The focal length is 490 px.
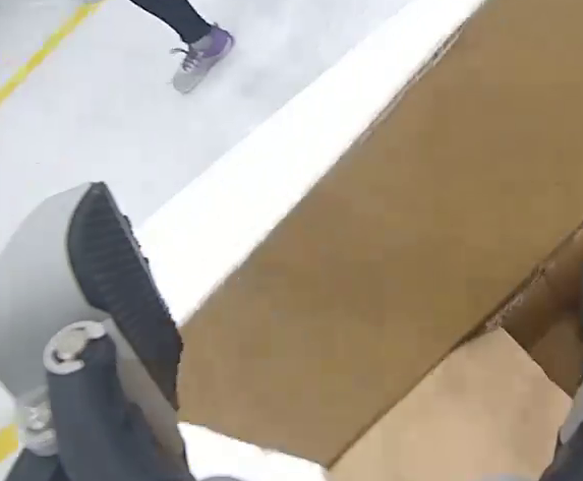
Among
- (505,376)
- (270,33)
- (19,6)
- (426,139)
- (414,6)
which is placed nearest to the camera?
(426,139)

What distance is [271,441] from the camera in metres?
0.24

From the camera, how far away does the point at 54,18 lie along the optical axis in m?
2.17

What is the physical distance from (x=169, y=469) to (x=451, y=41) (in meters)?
0.15

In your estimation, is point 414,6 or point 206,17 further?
point 206,17

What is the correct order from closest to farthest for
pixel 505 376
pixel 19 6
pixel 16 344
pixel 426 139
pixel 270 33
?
pixel 16 344 < pixel 426 139 < pixel 505 376 < pixel 270 33 < pixel 19 6

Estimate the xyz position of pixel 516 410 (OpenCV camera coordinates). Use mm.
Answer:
(100, 77, 210)

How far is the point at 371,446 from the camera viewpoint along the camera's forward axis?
247mm

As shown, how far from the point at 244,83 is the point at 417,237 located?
1.36m

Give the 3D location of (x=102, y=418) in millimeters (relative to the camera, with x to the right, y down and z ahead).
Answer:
(-27, 26, 77)

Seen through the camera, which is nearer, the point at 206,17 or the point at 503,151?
the point at 503,151

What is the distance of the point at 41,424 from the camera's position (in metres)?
0.09

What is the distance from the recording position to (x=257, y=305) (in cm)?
19.6

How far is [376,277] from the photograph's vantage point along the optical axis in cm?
20.2

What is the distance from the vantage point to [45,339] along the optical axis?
93 mm

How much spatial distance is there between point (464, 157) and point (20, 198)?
2042 millimetres

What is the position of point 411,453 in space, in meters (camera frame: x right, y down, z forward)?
(0.057, 0.102, 0.235)

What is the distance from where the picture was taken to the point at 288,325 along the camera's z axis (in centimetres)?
20.5

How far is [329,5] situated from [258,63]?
0.883 feet

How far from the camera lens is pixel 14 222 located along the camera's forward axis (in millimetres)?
1905

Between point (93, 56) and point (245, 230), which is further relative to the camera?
point (93, 56)

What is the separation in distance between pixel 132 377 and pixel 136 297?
2.2 centimetres

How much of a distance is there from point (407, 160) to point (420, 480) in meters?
0.15
